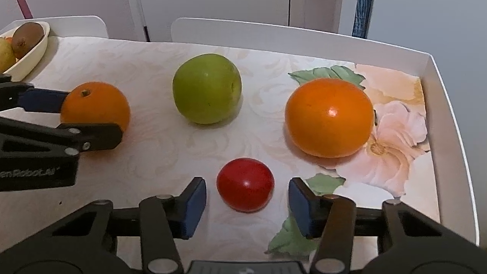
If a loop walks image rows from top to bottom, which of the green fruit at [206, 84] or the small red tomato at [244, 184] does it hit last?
the small red tomato
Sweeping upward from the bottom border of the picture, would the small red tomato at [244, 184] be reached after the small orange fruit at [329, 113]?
no
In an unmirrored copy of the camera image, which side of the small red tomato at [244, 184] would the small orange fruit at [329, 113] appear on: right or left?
right
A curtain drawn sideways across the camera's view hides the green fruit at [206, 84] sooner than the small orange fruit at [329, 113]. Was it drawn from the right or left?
left
